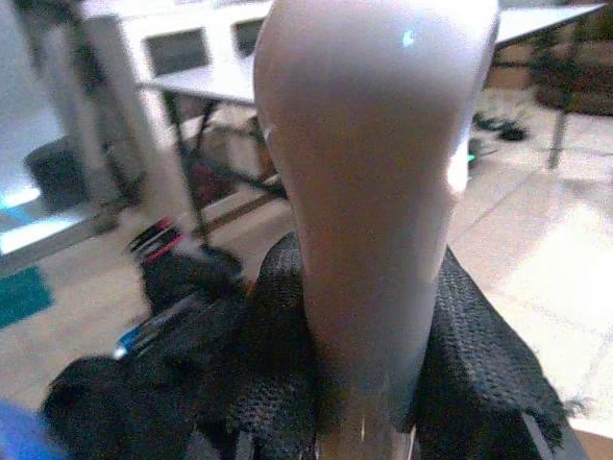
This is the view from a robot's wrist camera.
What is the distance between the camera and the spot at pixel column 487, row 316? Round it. I'd say 7 centimetres.
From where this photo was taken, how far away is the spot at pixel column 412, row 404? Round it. I'd estimate 7 centimetres.
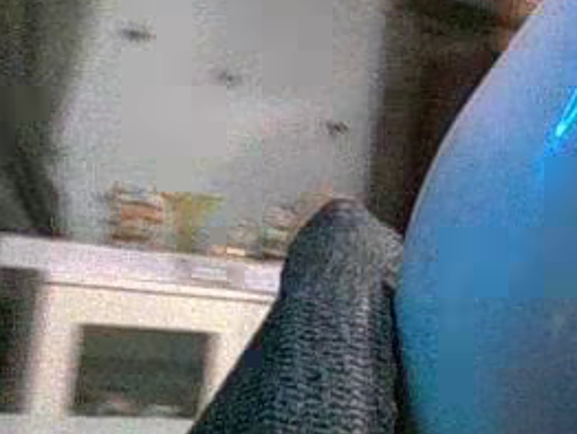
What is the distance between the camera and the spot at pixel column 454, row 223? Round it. I'd say 7 centimetres.
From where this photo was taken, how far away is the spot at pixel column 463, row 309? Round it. I'd estimate 7 centimetres.
